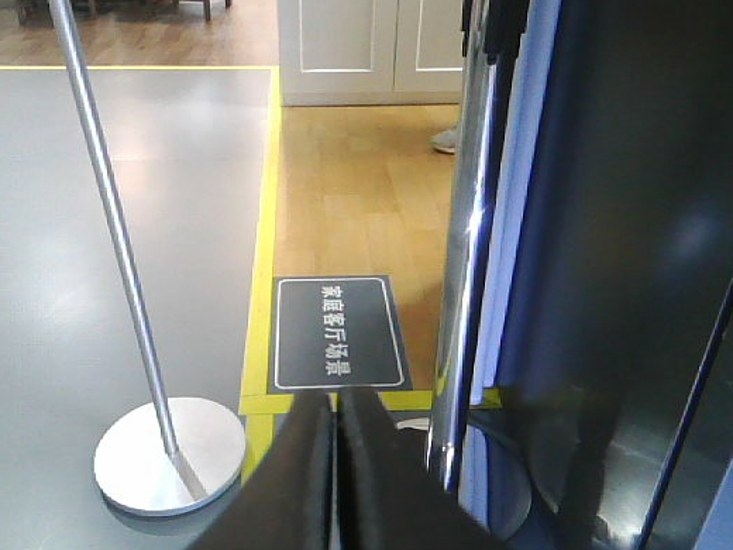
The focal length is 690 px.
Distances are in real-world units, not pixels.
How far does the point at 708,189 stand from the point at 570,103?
0.378 metres

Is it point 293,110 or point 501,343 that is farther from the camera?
point 293,110

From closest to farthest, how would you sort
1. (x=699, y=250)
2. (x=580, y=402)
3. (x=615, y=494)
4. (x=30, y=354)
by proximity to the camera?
(x=699, y=250), (x=615, y=494), (x=580, y=402), (x=30, y=354)

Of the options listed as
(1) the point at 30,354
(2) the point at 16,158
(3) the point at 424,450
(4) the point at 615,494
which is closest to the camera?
(4) the point at 615,494

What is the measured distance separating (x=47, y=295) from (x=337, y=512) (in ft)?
6.107

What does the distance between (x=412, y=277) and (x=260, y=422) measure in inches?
25.43

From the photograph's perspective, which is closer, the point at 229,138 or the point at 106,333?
the point at 106,333

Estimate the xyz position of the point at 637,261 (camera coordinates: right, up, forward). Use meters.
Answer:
(0.314, 0.016, 0.833)

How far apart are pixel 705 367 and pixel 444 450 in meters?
0.524

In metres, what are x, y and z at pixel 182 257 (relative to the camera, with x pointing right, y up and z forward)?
(-0.516, 0.049, 1.947)

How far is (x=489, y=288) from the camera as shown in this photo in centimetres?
129.2

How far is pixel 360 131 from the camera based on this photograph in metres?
2.772

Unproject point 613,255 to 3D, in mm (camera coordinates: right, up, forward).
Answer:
(310, 24, 899)

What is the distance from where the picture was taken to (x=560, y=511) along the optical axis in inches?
44.70

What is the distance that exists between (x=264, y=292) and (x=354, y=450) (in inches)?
67.99

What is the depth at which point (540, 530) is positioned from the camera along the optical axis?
3.952ft

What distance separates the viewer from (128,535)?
1.181 metres

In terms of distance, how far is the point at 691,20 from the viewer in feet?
2.331

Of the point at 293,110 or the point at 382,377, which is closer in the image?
the point at 382,377

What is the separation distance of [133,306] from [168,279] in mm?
786

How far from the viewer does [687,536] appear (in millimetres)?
755

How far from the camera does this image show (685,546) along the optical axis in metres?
0.759

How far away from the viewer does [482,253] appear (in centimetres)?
96.9
